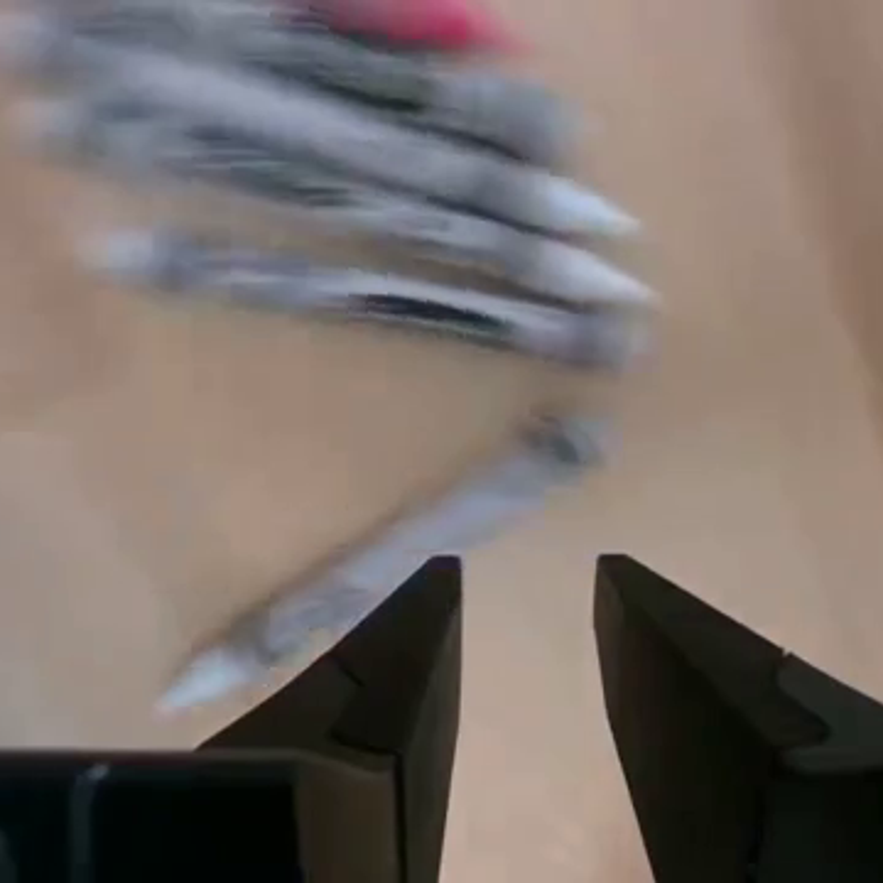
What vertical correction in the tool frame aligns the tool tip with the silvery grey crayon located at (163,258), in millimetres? up 39
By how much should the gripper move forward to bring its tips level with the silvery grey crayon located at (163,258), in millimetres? 34
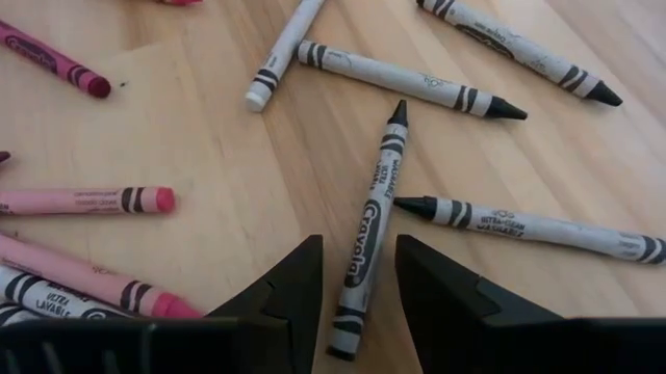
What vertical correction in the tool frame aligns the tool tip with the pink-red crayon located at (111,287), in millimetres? down 8
